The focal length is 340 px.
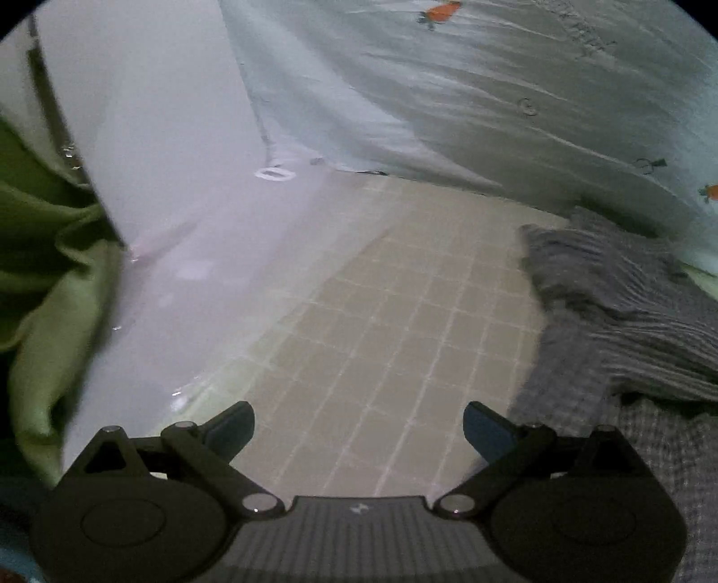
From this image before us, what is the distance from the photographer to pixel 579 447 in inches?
2.92

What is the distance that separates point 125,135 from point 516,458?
2.148 feet

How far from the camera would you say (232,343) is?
1.035 ft

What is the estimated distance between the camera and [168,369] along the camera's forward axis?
0.297 metres

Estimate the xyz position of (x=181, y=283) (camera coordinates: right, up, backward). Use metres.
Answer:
(-0.238, 0.050, -0.389)

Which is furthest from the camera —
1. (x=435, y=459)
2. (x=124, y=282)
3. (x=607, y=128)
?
(x=124, y=282)

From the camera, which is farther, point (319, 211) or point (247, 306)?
point (319, 211)

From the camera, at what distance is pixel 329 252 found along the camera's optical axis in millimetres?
404

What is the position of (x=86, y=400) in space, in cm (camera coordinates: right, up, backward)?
(-31.0, -8.8, -27.0)

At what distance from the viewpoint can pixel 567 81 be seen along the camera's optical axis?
0.273 metres

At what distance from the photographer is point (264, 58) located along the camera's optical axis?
0.468m

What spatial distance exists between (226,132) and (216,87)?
10.2 cm

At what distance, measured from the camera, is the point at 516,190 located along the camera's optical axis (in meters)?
0.453

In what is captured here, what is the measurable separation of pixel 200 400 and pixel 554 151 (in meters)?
0.517

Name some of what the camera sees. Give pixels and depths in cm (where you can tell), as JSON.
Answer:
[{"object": "grey ribbed garment", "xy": [628, 304], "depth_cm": 28.4}, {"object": "pale blue sheet", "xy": [449, 89], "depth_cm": 37.8}, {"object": "green cloth", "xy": [40, 269]}]

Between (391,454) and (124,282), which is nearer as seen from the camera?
(391,454)

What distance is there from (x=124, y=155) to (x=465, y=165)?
0.569 metres

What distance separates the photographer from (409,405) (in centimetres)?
26.1
